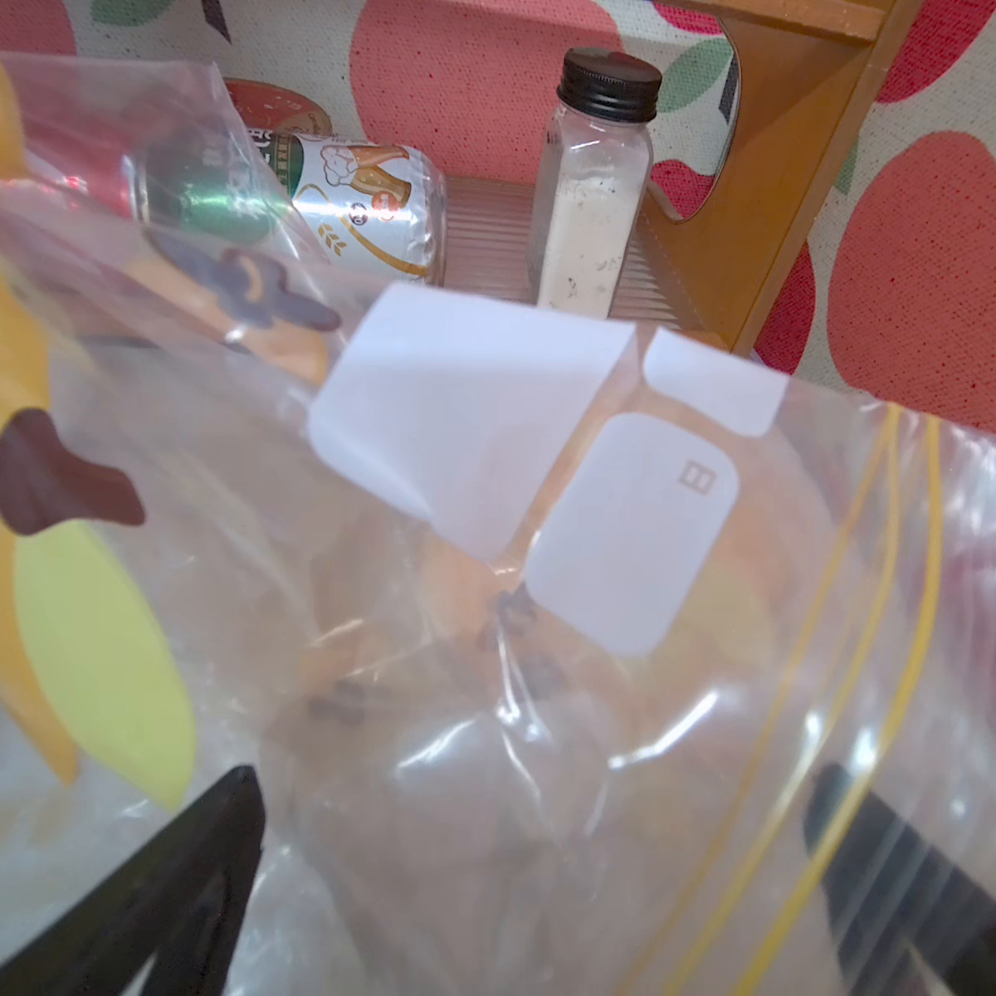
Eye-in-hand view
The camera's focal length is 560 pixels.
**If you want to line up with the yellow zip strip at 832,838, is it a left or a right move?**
right

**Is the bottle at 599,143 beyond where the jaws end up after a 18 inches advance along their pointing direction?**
Nope.

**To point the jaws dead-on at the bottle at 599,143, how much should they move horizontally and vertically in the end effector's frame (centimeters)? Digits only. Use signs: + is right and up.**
(+2.8, +10.2)

